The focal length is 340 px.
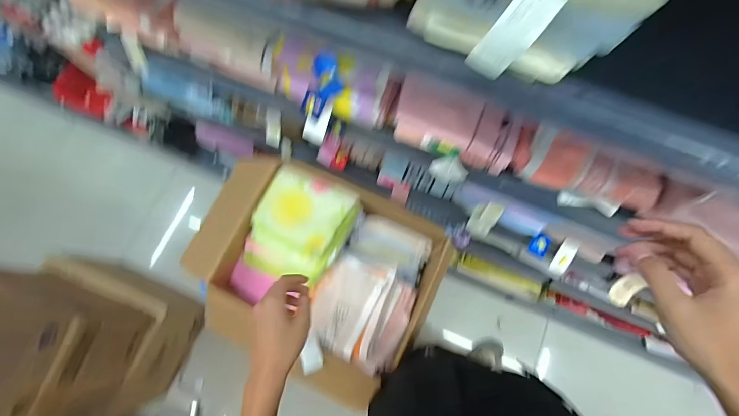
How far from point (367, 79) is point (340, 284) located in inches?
15.44

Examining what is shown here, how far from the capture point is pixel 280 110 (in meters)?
0.767

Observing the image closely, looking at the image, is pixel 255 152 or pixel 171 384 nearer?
pixel 255 152

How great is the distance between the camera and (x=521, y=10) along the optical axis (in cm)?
27.2

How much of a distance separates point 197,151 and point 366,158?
3.127 feet

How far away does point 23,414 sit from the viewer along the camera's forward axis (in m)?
0.756

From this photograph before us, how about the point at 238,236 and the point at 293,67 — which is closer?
the point at 293,67

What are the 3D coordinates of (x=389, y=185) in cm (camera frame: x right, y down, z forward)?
(4.9, -5.5, 81.9)

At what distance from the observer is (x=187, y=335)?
1.257 m

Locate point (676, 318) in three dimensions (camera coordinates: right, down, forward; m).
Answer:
(0.266, 0.096, 0.291)

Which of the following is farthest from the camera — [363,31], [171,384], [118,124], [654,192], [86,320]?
[118,124]

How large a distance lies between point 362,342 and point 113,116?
146.2cm

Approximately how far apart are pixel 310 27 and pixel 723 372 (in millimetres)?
573

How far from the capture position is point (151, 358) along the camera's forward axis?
44.32 inches

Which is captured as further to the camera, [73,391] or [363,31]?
[73,391]

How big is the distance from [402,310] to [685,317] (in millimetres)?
457

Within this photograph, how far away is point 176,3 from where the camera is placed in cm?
54.3

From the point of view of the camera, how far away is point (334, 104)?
0.549m

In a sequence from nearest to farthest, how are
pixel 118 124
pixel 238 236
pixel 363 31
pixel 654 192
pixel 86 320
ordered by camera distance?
pixel 363 31
pixel 654 192
pixel 238 236
pixel 86 320
pixel 118 124

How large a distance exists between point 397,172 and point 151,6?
0.561 m

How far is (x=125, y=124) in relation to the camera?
4.705 ft

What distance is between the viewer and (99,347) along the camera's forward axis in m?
0.910

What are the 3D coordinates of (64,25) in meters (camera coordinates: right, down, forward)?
(-0.726, -0.434, 0.800)
